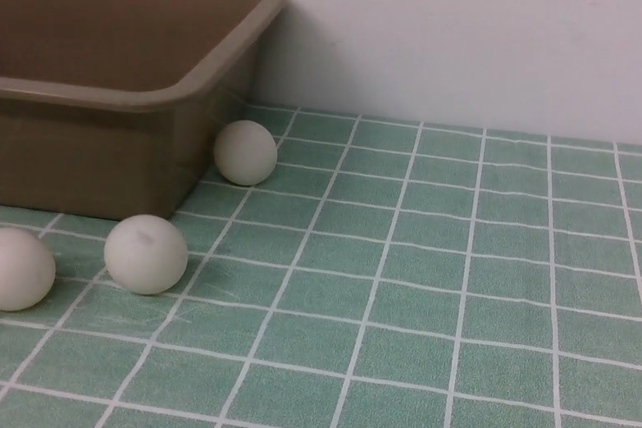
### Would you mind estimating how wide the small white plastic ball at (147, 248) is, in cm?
About 3.9 cm

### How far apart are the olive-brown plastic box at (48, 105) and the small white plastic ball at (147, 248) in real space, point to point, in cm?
About 8.9 cm

